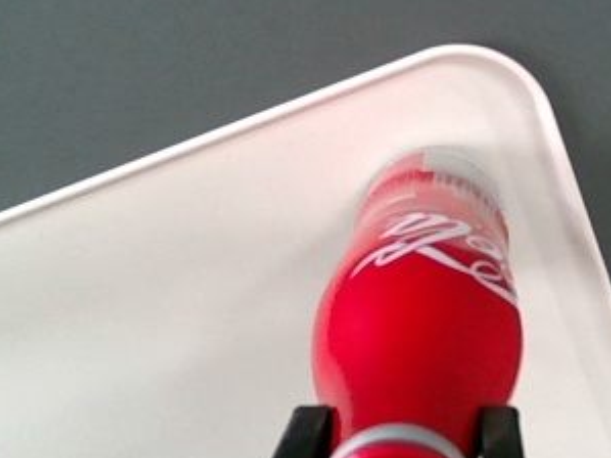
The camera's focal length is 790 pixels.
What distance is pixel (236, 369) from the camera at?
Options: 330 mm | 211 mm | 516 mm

330 mm

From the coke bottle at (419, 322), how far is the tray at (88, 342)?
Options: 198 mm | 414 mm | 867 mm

198 mm

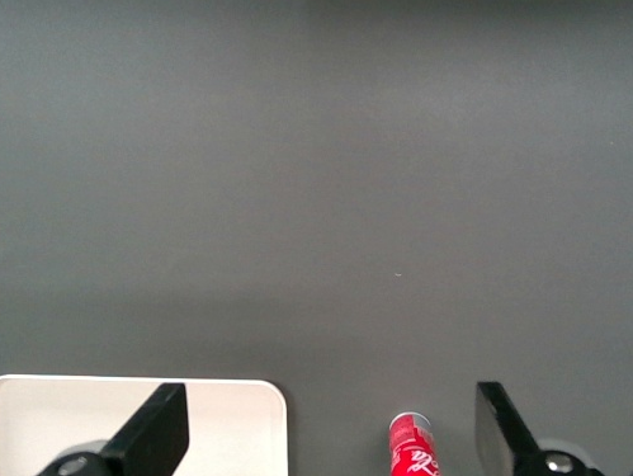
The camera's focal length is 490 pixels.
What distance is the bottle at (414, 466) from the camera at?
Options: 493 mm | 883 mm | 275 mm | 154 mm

493 mm

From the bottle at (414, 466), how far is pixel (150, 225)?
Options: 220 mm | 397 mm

397 mm

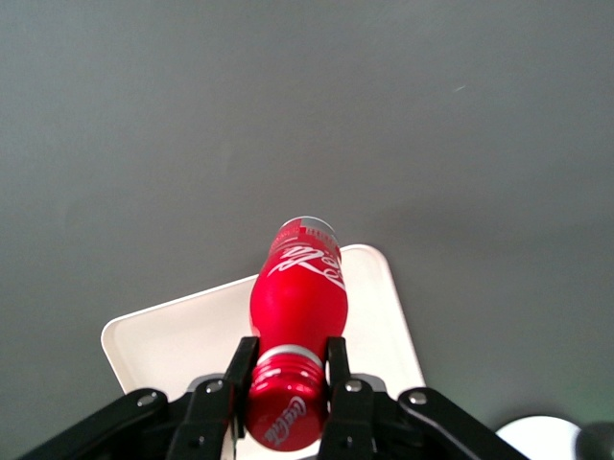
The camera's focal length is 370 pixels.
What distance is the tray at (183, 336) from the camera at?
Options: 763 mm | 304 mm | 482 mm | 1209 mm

482 mm

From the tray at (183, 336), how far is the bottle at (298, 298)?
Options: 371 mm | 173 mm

371 mm

